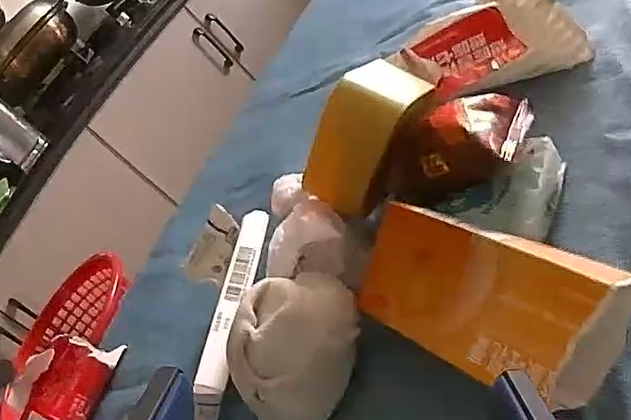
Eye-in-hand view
Looking at this photo, is the orange carton @ 494,304 or the grey wad @ 296,349 farther from where the picture was taken?
The grey wad

What width must the gripper clear to close on the orange carton @ 494,304?
0.050 meters

